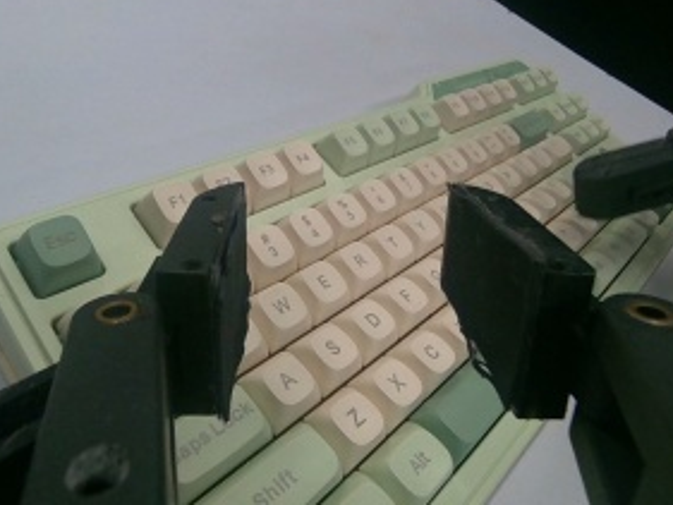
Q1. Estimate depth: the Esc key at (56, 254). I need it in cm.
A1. I'd estimate 13.8 cm.

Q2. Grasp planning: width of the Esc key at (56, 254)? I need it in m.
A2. Around 0.020 m, I'd say.

